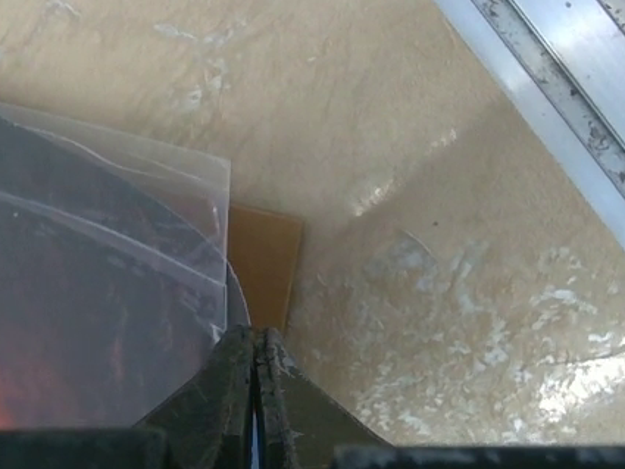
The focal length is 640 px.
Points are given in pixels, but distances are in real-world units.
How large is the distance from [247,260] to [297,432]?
15.0 centimetres

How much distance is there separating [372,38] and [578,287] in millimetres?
105

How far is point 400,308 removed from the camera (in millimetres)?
226

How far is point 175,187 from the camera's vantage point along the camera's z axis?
0.767 feet

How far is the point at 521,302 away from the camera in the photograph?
216 millimetres

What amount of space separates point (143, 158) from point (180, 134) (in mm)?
17

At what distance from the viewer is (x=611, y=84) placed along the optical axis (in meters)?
0.21

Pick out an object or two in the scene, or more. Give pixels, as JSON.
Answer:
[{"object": "clear sheet", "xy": [71, 165]}]

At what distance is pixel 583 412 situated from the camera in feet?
0.71

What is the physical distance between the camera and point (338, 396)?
0.24m

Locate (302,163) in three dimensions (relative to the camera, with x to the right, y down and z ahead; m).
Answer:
(-0.004, -0.025, 0.225)

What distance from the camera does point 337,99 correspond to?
219 millimetres

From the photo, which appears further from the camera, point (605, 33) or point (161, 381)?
point (161, 381)

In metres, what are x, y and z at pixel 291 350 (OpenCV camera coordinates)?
(-0.008, 0.043, 0.238)

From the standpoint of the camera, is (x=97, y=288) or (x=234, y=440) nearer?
(x=234, y=440)

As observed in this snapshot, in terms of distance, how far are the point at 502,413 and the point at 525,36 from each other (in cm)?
12.7

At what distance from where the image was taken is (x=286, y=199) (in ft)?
0.75
